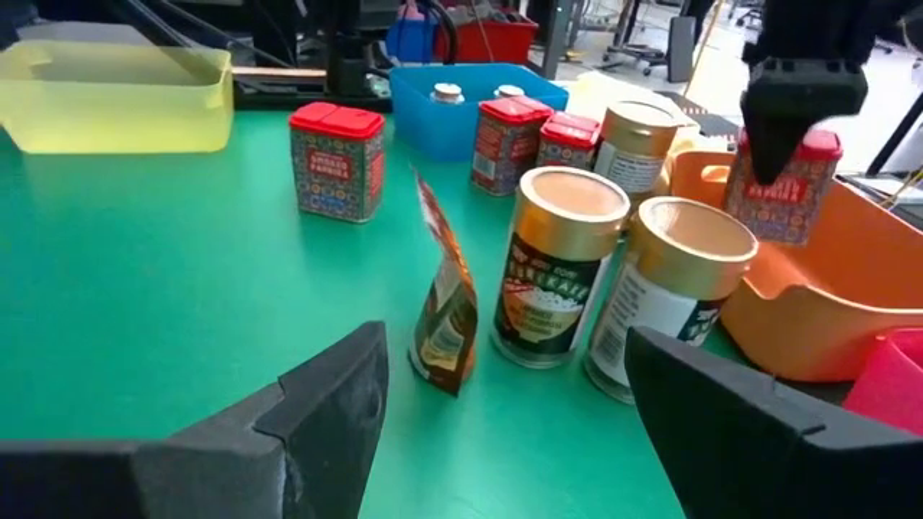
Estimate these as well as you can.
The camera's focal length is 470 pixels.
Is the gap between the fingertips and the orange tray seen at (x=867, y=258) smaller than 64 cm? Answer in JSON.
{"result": true}

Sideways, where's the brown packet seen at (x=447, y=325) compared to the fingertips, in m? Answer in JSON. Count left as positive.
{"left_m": 0.02}

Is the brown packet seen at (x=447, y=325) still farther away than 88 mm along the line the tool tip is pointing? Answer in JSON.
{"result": true}

